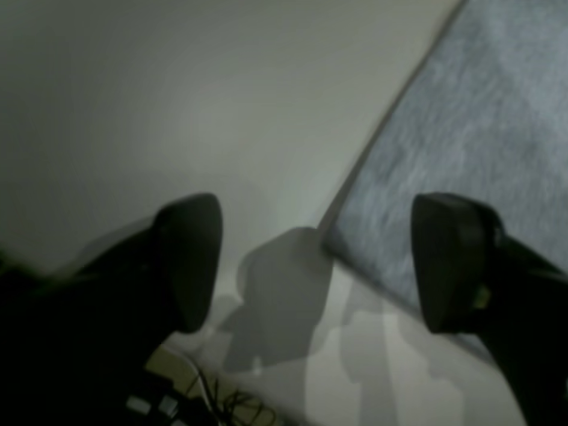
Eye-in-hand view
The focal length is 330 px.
1. What depth would a depth sensor at the camera report for the point at column 381, row 184?
A) 3.9 inches B) 6.6 inches C) 11.0 inches
B
2. How far into the scene is the point at column 363, row 302, counting from the camera?
A) 5.9 inches B) 1.7 inches C) 3.2 inches D) 0.9 inches
A
3. Which has the larger distance to the camera, the point at column 364, row 107 or the point at column 559, row 119?
A) the point at column 364, row 107 B) the point at column 559, row 119
B
4. Need to know the nearer one: the point at column 89, row 242 or the point at column 234, row 38.
A) the point at column 234, row 38 B) the point at column 89, row 242
B
